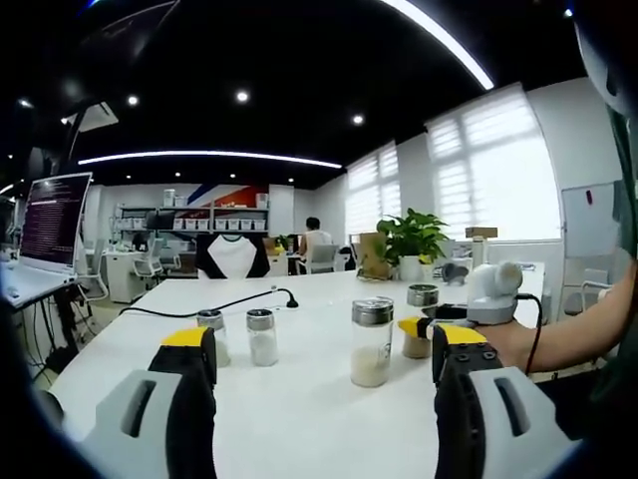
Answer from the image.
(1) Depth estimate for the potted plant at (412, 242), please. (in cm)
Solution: About 90.2 centimeters
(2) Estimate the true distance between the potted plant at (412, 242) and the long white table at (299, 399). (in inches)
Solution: About 33.0 inches
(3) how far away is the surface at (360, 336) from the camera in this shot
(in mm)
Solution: About 232 millimeters
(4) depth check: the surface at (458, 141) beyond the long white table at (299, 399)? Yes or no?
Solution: Yes
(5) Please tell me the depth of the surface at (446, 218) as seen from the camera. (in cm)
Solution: About 237.3 centimeters
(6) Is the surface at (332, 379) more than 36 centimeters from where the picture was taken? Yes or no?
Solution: No
